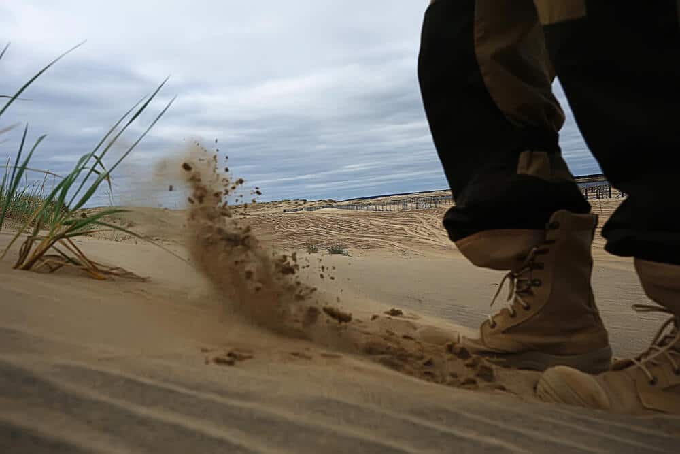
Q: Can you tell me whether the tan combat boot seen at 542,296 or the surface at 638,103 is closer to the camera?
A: Between the tan combat boot seen at 542,296 and the surface at 638,103, the one closer to the camera is the surface at 638,103.
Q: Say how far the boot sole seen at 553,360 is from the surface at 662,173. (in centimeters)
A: Measured point to point, the boot sole seen at 553,360 and the surface at 662,173 are 46.3 centimeters apart.
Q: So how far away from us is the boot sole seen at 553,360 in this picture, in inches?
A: Measured from the camera, the boot sole seen at 553,360 is 57.3 inches away.
